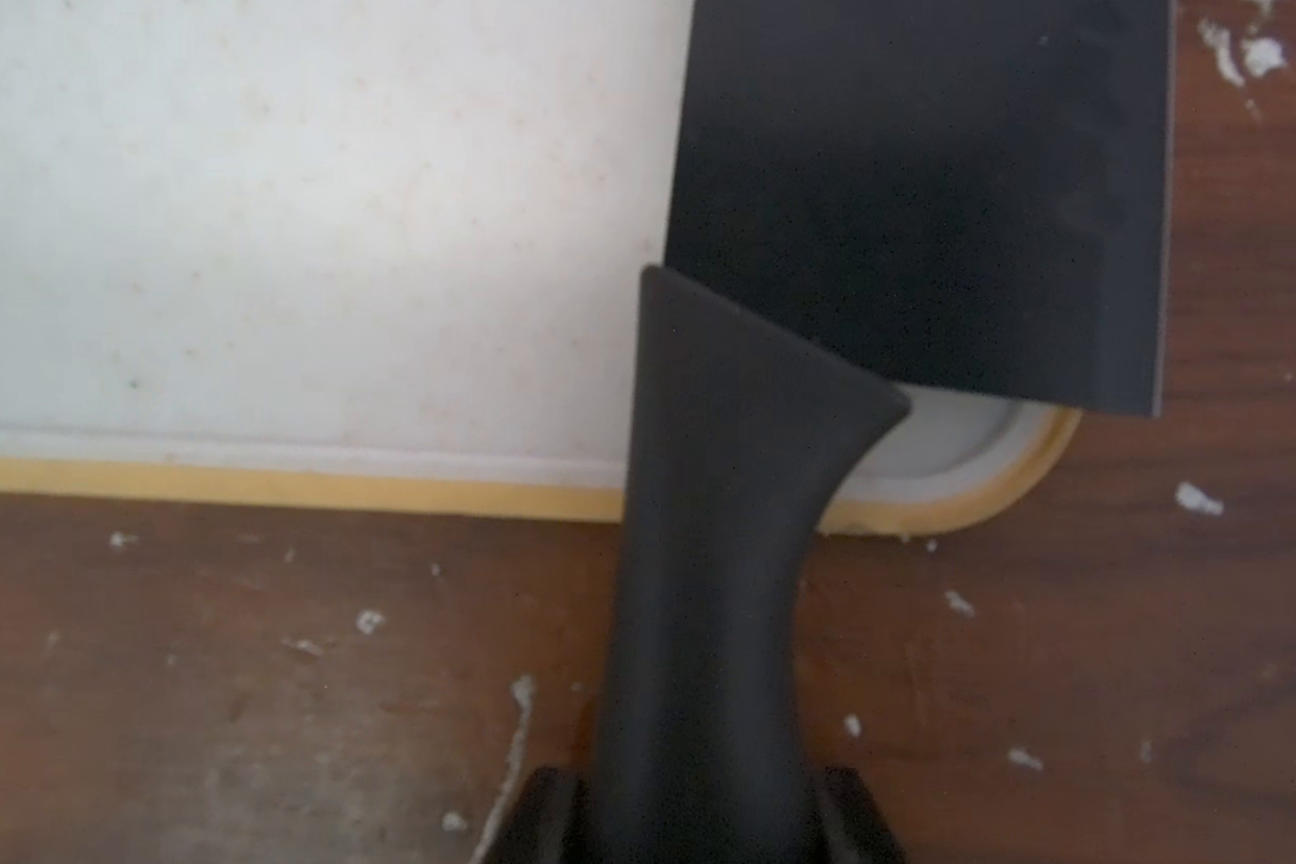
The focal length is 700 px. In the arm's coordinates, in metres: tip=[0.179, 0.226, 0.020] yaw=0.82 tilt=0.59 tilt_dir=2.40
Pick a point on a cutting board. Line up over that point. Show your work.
Cutting board: pixel (163, 85)
Spot straight below the gripper: (663, 761)
Error right in the picture ≈ -0.078 m
Error up in the picture ≈ 0.094 m
Picture right, in the arm's axes = (cos(yaw), sin(yaw)) = (cos(0.82), sin(0.82)) = (0.682, 0.731)
Picture up, in the arm's axes = (-sin(yaw), cos(yaw)) = (-0.731, 0.682)
Move = error right · picture right + error up · picture up = -0.078 · (0.682, 0.731) + 0.094 · (-0.731, 0.682) = (-0.122, 0.007) m
Target = tip + move = (0.179, 0.226) + (-0.122, 0.007) = (0.057, 0.233) m
Distance to move = √((-0.122)² + 0.007²) = 0.122 m
Already lined up (within 0.02 m)? 0.122 ≥ 0.02, so no
